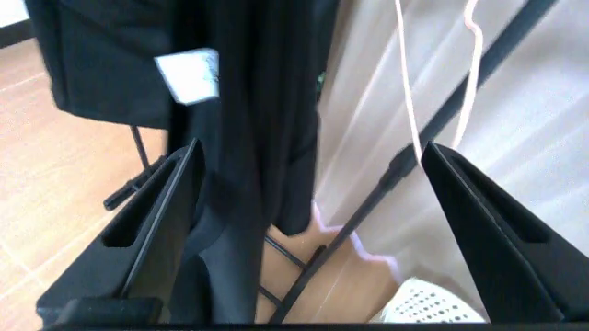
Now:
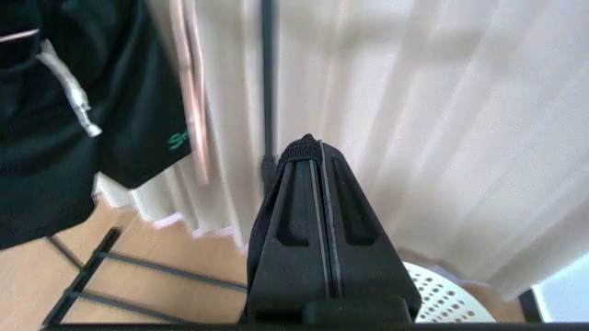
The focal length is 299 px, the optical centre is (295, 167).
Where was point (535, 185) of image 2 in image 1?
out of view
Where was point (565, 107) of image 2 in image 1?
out of view
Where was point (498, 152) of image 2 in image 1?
out of view
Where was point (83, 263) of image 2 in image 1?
[149, 163]
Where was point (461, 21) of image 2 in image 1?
out of view
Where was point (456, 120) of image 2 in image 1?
out of view
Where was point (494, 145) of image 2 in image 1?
out of view
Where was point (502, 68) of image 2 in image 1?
out of view
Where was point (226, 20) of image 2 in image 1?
out of view
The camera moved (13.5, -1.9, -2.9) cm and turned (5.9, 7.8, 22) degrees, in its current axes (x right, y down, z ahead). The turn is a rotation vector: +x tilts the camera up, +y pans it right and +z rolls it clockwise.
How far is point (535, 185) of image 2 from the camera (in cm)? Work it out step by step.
Match in image 1: out of view, so can't triangulate
Estimated depth ≈ 73.8 cm
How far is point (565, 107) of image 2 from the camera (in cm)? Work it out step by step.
Match in image 1: out of view, so can't triangulate
Estimated depth ≈ 57.1 cm
